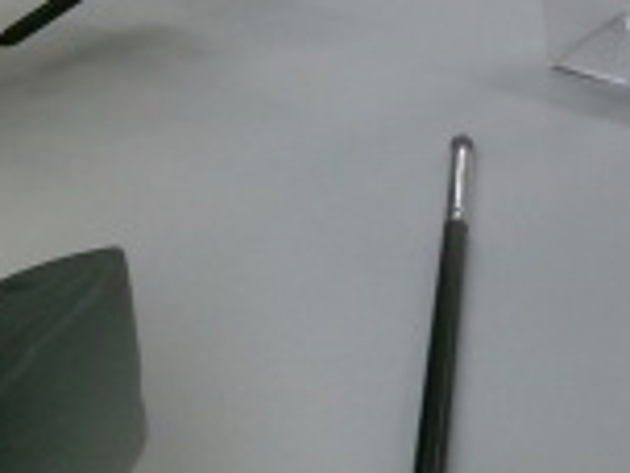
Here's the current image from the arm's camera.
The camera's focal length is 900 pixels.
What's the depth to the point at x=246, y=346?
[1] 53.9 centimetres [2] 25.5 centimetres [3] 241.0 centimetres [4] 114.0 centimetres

[2]

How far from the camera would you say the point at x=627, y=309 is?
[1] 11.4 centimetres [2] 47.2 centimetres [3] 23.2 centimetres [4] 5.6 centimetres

[3]

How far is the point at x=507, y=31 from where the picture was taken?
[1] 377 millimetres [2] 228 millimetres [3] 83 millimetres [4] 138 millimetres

[1]

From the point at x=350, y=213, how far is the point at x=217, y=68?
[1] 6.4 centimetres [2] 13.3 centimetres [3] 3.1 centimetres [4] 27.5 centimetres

[2]

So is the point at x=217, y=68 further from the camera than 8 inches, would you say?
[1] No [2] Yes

[2]

